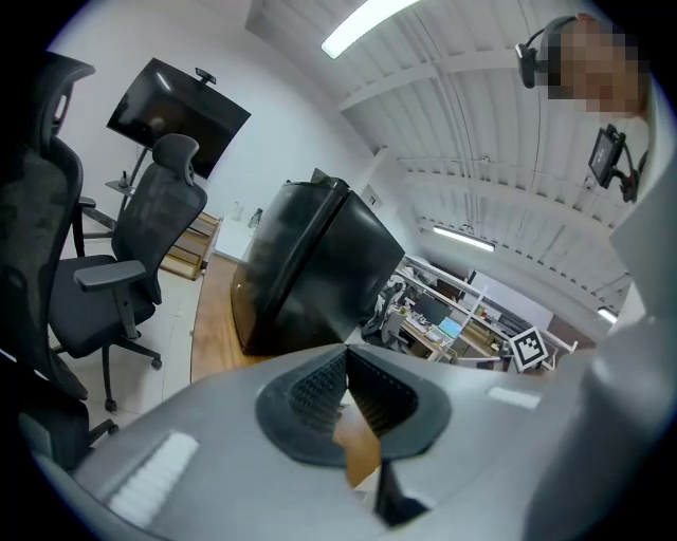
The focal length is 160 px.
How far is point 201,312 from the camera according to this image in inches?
14.29

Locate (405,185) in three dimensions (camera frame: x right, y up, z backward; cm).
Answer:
(118.7, 151.4, -263.2)

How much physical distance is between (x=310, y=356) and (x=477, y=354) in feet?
11.889

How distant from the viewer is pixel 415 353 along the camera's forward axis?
8.992 ft

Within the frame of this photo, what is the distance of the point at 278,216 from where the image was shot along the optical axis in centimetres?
44.4

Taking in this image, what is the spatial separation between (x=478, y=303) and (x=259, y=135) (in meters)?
3.767

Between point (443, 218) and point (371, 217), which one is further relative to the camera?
point (443, 218)

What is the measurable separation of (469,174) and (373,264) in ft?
7.628

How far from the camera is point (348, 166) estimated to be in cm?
203.4

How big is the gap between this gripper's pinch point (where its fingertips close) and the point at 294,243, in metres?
0.263

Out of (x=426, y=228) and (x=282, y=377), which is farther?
(x=426, y=228)

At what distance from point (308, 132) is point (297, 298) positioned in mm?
2076

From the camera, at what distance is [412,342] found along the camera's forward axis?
2908 mm

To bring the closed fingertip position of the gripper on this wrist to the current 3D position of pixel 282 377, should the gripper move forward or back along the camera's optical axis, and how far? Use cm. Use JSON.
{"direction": "back", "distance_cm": 4.6}

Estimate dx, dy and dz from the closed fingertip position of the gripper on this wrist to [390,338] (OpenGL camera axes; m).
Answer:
(0.520, -0.701, -1.462)

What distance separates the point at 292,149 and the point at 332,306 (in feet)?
6.270

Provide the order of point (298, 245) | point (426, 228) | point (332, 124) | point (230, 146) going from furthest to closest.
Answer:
point (426, 228) → point (332, 124) → point (230, 146) → point (298, 245)

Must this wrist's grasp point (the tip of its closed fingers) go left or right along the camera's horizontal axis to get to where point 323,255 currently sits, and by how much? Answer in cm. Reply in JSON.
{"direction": "left", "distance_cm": 4.8}

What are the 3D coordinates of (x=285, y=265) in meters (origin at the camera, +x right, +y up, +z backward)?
(-0.119, 0.004, -0.330)

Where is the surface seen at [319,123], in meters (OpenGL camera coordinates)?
(-0.258, 1.785, -1.562)

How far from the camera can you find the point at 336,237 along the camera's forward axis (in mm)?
354

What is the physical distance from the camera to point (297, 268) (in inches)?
13.21

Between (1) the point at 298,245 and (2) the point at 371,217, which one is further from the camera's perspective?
(2) the point at 371,217

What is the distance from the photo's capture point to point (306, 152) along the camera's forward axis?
1.649 meters

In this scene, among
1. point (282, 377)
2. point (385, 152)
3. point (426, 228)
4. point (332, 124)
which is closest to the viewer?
point (282, 377)

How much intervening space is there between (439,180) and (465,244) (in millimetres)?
1974

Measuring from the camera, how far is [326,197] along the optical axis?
0.313 meters
